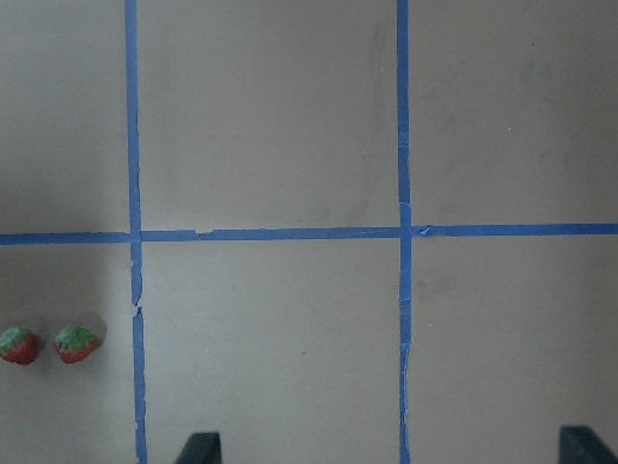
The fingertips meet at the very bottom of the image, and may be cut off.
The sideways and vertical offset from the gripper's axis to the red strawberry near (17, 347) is 30.1 centimeters left and 6.7 centimeters down.
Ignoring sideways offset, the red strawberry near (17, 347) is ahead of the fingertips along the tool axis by 31.3 centimeters.
